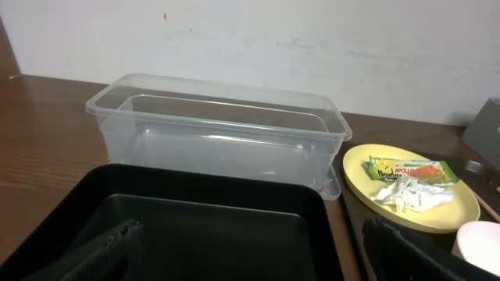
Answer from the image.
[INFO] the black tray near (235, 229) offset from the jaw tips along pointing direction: 0.145 m.
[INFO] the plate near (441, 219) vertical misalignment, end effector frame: 0.171 m down.
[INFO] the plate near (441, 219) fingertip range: 0.359 m.
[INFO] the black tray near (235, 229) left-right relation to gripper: Left.
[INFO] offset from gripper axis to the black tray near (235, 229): 0.018 m to the left / 0.146 m down.
